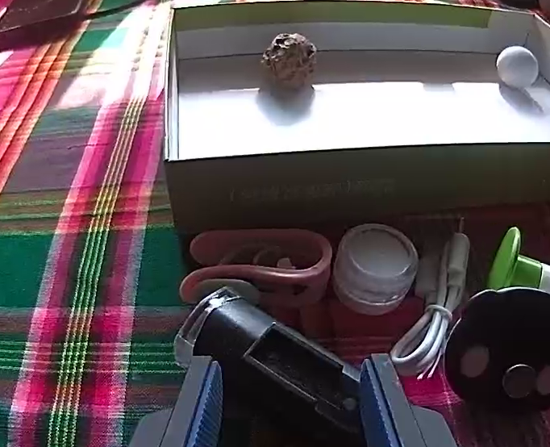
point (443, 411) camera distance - 13.9 cm
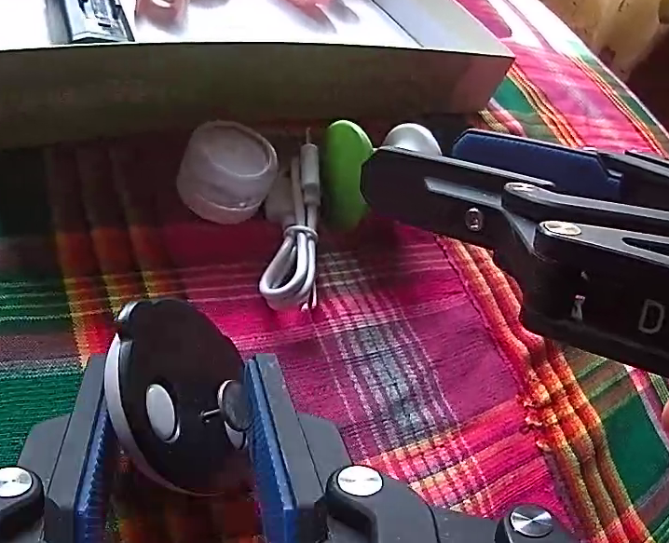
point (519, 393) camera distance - 17.8 cm
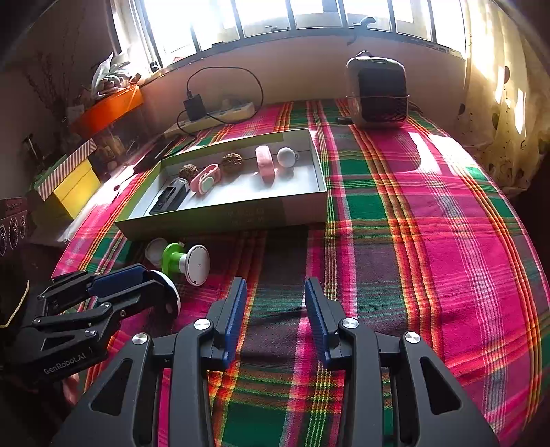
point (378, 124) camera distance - 30.2 cm
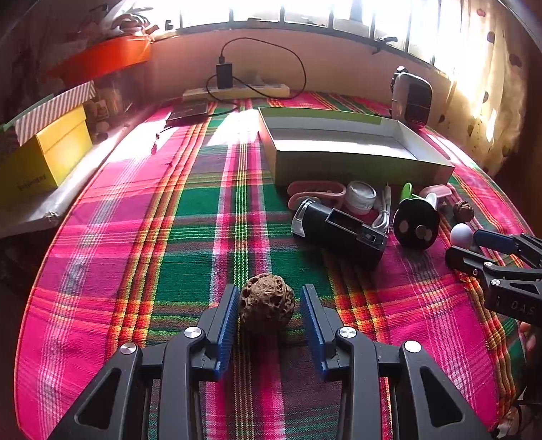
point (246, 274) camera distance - 13.6 cm
